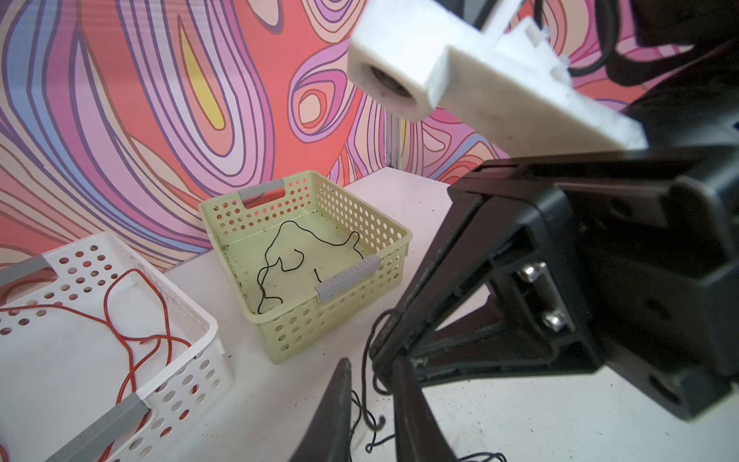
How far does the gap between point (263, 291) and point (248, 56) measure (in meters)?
0.382

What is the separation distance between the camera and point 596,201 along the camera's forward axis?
2.98 inches

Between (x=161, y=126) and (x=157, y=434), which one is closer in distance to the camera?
(x=157, y=434)

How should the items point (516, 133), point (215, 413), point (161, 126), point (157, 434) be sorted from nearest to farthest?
point (516, 133)
point (157, 434)
point (215, 413)
point (161, 126)

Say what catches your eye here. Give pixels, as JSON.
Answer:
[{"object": "hanging black strand", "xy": [364, 384]}]

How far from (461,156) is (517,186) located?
62.6 cm

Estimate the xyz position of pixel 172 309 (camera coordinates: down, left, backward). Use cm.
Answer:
(9.2, 23.9, -30.8)

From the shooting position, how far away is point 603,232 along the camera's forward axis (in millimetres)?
80

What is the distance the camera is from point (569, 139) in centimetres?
8.7

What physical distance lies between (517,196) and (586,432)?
0.269m

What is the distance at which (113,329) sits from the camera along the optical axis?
1.057 feet

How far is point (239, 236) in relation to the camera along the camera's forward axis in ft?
1.559

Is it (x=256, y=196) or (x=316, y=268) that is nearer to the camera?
(x=316, y=268)

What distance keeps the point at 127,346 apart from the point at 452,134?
708mm

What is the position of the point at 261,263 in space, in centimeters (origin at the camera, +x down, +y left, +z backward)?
(5.7, 18.0, -42.2)

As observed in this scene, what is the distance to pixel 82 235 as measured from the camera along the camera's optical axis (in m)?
0.368

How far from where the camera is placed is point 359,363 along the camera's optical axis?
0.928 feet

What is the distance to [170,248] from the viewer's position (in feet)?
1.479
